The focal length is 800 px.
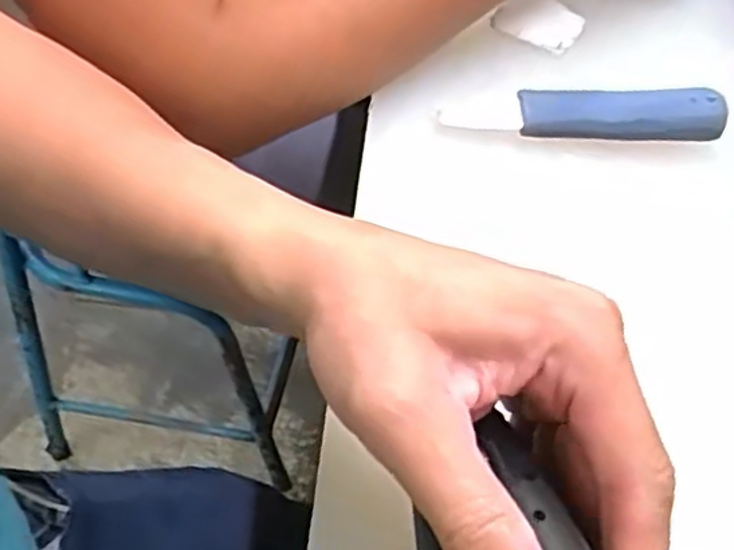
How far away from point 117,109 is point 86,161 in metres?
0.03

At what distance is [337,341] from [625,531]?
3.74 inches

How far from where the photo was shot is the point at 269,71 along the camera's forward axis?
0.42 metres

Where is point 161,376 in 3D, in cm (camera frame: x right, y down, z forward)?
(-30.1, 14.9, 118.6)

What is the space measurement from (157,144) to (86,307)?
102.6 centimetres

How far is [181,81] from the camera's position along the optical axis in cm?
42.3

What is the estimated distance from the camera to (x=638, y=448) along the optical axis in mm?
210

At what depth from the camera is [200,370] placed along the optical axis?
47.00 inches

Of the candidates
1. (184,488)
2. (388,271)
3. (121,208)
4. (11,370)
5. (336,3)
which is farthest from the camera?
(11,370)

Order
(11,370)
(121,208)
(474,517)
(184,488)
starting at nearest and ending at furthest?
1. (474,517)
2. (121,208)
3. (184,488)
4. (11,370)

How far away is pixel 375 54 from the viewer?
423 millimetres

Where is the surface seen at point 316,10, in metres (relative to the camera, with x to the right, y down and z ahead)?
(-0.026, -0.136, 0.411)

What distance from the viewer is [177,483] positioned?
0.53m

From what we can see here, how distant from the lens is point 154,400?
1.18 metres

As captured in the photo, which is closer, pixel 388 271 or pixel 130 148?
pixel 388 271

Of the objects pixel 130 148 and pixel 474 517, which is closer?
pixel 474 517

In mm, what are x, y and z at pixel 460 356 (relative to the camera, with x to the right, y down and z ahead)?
(27, 23, 226)

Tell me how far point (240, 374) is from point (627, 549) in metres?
0.73

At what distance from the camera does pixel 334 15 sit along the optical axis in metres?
0.41

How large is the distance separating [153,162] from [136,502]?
255mm

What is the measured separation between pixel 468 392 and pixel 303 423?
95.6cm

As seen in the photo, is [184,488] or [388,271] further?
[184,488]

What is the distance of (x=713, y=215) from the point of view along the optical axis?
483 mm
